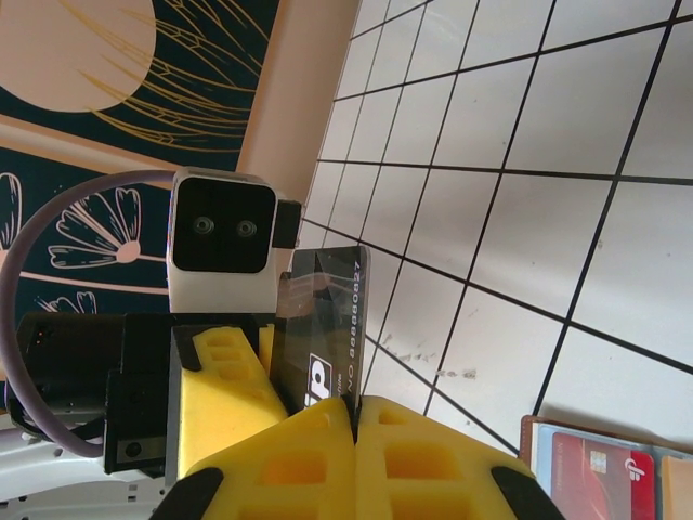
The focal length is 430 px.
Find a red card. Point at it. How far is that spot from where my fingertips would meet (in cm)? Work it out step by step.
Where the fingertips would meet: pixel (355, 422), depth ≈ 9.3 cm
Red card: pixel (602, 481), depth ≈ 23.9 cm
Ahead = object depth - fingertip depth = 23.9 - 9.3 = 14.6 cm
Right of the fingertips ≈ 14.3 cm
Down from the fingertips ≈ 8.8 cm
Straight-line distance = √(ahead² + right² + down²) = √(14.6² + 14.3² + 8.8²) = 22.3 cm
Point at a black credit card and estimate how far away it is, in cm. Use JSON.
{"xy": [323, 293], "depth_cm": 11.0}
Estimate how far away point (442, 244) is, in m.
0.413
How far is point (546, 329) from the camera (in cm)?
30.2
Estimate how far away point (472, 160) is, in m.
0.396
